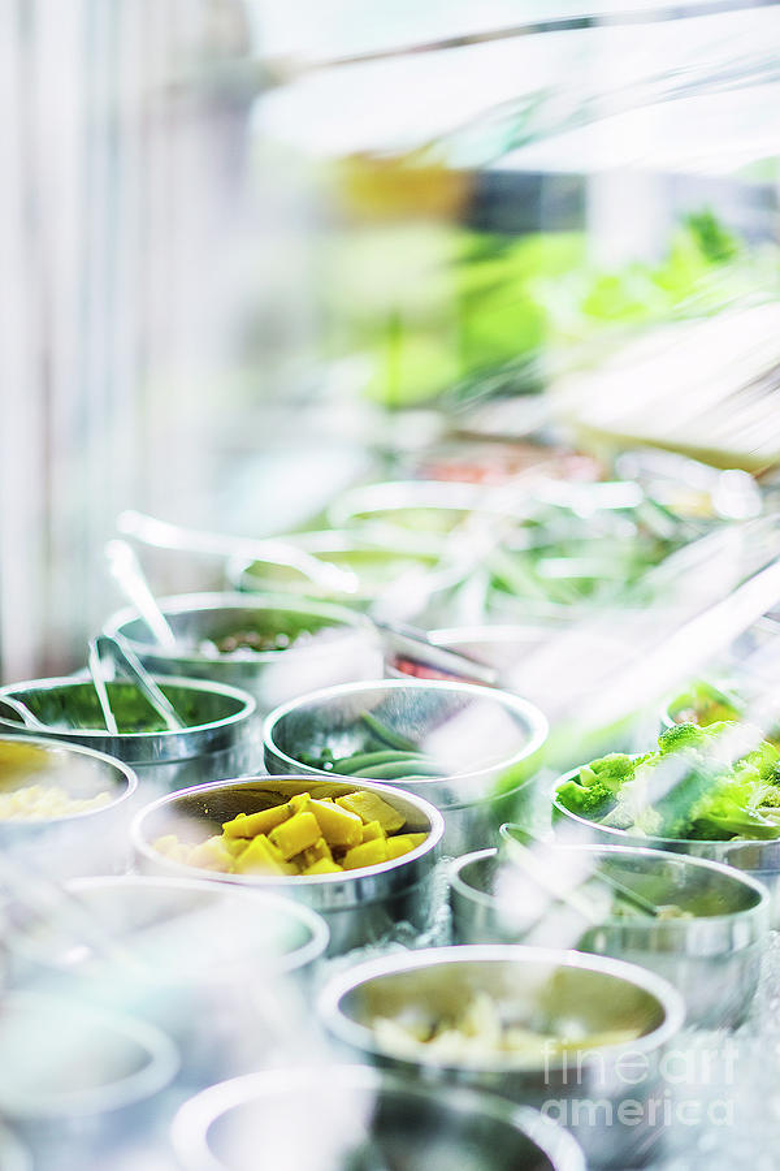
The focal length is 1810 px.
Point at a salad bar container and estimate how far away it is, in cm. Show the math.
Pixel: (326, 891)
Endpoints: (142, 811), (430, 886)
Span in the image = √((430 − 142)² + (886 − 811)²) = 298 px
Physical span ≈ 15.1 cm
Distance from the camera = focal length × physical span ÷ span in the image = 1810 × 15.1 ÷ 298 = 91.7 cm
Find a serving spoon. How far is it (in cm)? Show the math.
Pixel: (137, 678)
Endpoints: (92, 639), (178, 730)
Span in the image = √((178 − 92)² + (730 − 639)²) = 125 px
Physical span ≈ 8.0 cm
Distance from the camera = focal length × physical span ÷ span in the image = 1810 × 8.0 ÷ 125 = 115.8 cm
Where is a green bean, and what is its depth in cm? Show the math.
Pixel: (372, 760)
Endpoints: (333, 767), (420, 752)
Span in the image = √((420 − 333)² + (767 − 752)²) = 88 px
Physical span ≈ 5.4 cm
Distance from the camera = focal length × physical span ÷ span in the image = 1810 × 5.4 ÷ 88 = 111.1 cm
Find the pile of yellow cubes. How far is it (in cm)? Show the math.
Pixel: (303, 837)
Endpoints: (160, 852), (425, 834)
Span in the image = √((425 − 160)² + (852 − 834)²) = 266 px
Physical span ≈ 13.8 cm
Distance from the camera = focal length × physical span ÷ span in the image = 1810 × 13.8 ÷ 266 = 93.9 cm
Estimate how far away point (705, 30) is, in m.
1.009
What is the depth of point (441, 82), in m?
1.273
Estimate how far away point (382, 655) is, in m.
1.266
